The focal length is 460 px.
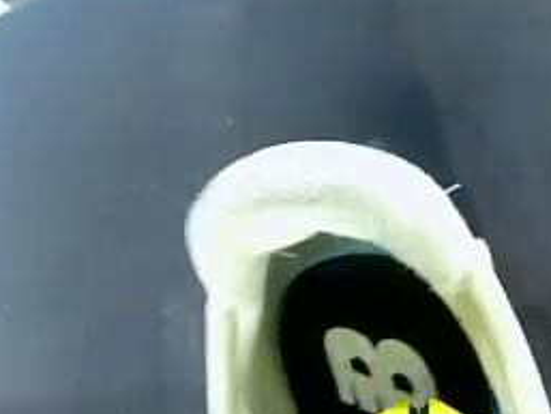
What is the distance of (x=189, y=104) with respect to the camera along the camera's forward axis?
0.23 metres

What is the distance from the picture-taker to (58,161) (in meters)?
0.25

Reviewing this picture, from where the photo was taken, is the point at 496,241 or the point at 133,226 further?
the point at 133,226

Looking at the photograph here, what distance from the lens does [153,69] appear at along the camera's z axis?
0.803ft

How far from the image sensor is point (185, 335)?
0.20 meters

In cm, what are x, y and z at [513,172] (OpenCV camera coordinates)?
(10.1, -1.6, 17.5)

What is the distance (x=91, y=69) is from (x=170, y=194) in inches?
4.44

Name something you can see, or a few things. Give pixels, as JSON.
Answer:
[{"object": "black insole", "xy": [350, 350]}]

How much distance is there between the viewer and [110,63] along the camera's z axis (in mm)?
257

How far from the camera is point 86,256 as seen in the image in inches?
8.74

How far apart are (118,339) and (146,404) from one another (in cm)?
3.3

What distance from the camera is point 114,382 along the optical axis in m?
0.20

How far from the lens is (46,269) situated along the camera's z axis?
22.9cm

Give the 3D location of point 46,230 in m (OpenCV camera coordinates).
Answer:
(-0.133, 0.011, 0.235)

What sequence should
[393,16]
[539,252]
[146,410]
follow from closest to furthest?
[539,252] < [146,410] < [393,16]

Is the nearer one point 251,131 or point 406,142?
point 406,142

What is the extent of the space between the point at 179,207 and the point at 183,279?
1.34 inches

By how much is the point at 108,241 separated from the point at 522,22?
9.34 inches
